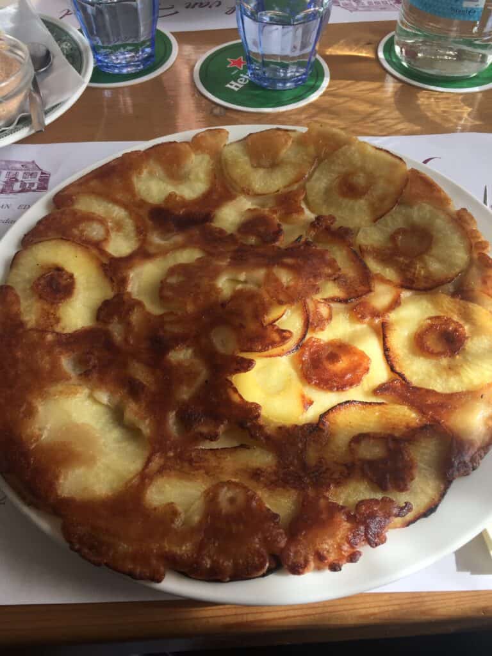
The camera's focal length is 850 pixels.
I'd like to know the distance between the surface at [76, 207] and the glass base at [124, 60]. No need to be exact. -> roughly 23 centimeters
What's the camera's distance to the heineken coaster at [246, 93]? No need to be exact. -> roughly 70 centimeters
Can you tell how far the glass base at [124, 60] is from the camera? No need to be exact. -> roughly 72 centimeters
